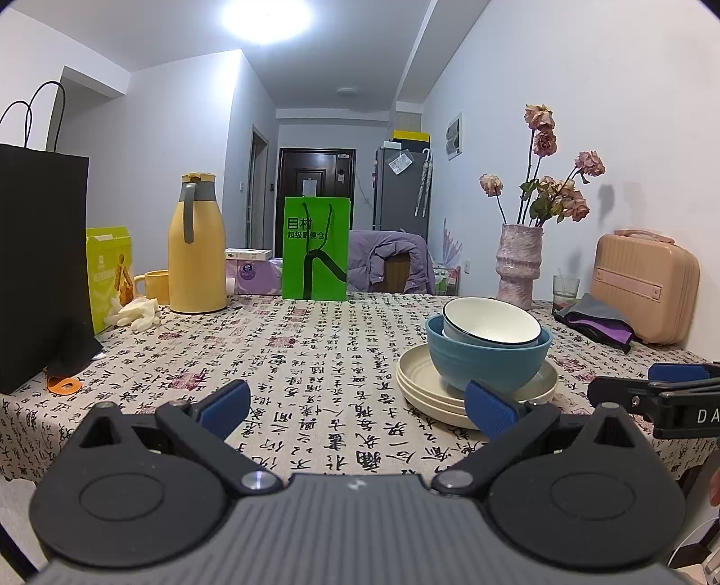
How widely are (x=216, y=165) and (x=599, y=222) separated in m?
3.014

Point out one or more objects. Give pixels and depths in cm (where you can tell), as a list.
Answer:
- black paper bag [41,266]
- green paper bag [315,248]: 88.1 cm
- yellow thermos [196,245]: 66.7 cm
- blue bowl [486,360]: 30.4 cm
- peach case [644,290]: 58.2 cm

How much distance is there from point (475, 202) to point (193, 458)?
2.374 metres

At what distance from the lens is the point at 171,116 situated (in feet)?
8.590

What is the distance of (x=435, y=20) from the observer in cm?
186.0

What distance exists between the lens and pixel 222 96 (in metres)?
2.632

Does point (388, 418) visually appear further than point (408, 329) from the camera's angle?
No

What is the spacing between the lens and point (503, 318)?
0.389m

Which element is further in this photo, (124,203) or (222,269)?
(124,203)

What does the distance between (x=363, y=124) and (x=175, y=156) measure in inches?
122.28

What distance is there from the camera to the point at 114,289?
1.887ft

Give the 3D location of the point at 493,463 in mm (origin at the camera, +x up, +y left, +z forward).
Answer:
(-37, -31, 66)

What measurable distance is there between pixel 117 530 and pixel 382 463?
267mm

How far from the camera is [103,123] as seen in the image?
8.299 ft

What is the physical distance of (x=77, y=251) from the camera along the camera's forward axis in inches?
16.83

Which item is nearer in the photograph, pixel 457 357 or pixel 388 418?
pixel 457 357

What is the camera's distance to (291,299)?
2.955 ft

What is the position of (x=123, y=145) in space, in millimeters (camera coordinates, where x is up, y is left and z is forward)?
(1624, 2463, 2619)
